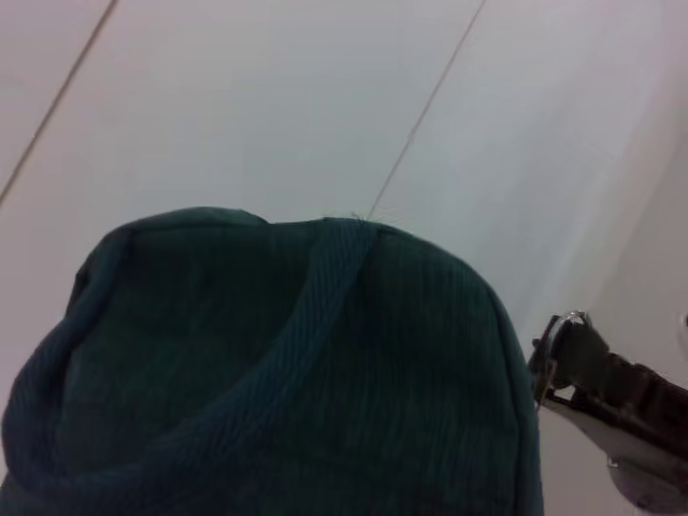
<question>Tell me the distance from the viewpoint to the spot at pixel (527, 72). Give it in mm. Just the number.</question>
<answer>813</answer>
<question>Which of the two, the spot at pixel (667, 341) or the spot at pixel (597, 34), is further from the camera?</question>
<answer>spot at pixel (667, 341)</answer>
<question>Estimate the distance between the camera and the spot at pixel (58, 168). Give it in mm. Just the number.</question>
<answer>423</answer>
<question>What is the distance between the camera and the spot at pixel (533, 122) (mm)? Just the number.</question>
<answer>874</answer>
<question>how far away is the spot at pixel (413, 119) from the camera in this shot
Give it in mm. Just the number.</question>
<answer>680</answer>
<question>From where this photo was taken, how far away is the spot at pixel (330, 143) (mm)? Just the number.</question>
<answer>602</answer>
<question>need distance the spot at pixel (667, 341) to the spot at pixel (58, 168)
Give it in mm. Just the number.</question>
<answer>1275</answer>
